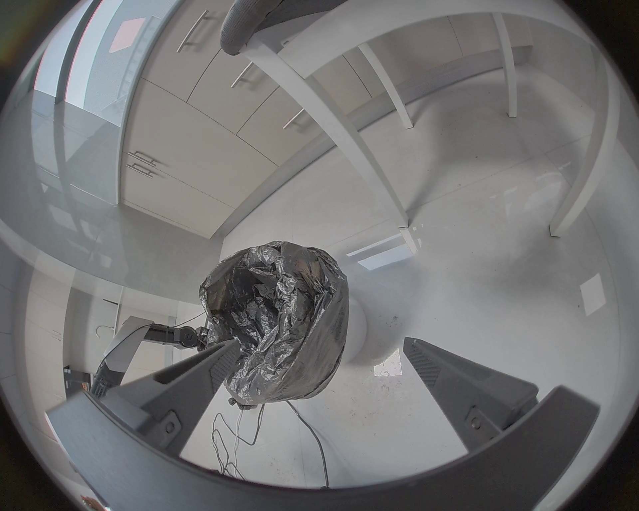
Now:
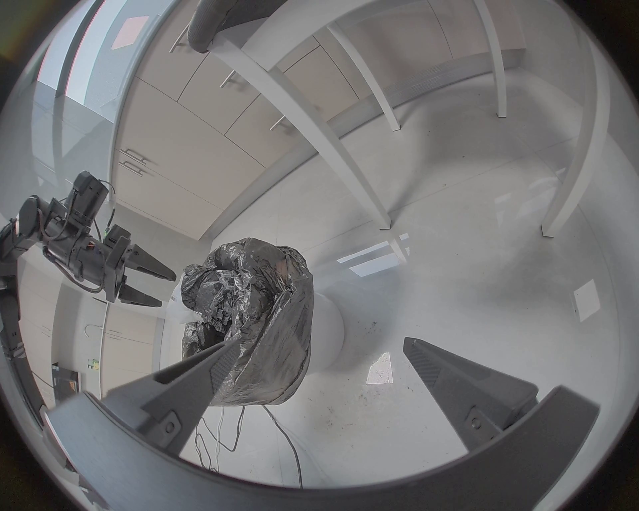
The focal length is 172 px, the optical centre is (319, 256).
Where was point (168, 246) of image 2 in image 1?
[180, 245]
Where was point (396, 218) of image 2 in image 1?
[414, 216]
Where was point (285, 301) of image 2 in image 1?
[327, 302]
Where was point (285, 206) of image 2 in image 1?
[300, 203]
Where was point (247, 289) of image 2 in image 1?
[293, 293]
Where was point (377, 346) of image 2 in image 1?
[398, 339]
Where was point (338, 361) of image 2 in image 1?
[361, 354]
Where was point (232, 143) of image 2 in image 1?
[245, 143]
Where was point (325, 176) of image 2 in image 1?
[339, 174]
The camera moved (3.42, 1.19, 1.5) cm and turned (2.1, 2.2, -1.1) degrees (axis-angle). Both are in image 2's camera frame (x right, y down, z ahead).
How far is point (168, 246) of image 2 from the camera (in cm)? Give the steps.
Match in image 1: (180, 245)
Lens distortion: too large to triangulate
Estimated depth ≈ 87.5 cm
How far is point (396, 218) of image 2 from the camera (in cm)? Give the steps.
Match in image 1: (414, 216)
Lens distortion: too large to triangulate
Estimated depth ≈ 36.3 cm
